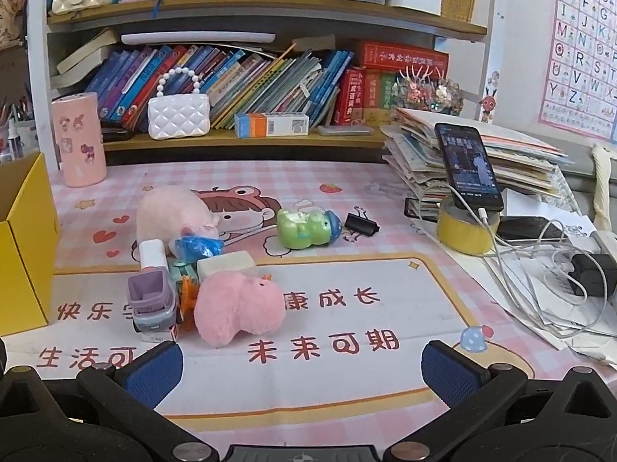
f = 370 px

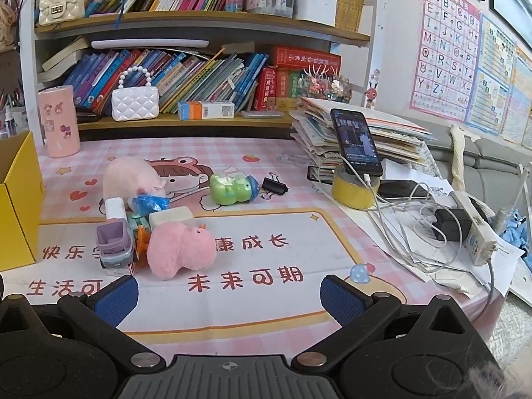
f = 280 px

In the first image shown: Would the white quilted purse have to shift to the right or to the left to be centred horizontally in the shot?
right
